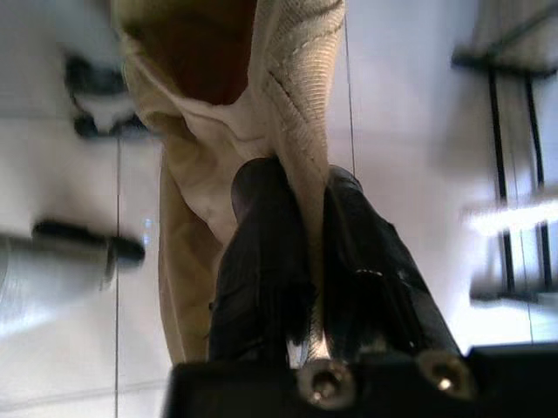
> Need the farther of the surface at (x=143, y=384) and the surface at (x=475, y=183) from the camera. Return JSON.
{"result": "surface at (x=475, y=183)"}
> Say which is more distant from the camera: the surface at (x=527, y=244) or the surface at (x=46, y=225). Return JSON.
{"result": "surface at (x=527, y=244)"}
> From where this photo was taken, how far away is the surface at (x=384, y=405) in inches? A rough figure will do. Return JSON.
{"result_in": 2}
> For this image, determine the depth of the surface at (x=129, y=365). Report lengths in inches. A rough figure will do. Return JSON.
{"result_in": 26}
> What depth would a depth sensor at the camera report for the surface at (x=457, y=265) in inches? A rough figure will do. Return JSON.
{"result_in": 35}
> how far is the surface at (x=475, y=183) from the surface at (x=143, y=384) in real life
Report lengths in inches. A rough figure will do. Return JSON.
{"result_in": 36}
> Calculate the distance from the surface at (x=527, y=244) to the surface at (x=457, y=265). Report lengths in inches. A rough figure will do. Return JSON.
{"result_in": 9}
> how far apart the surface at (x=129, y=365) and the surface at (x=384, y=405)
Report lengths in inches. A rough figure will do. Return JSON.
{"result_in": 29}
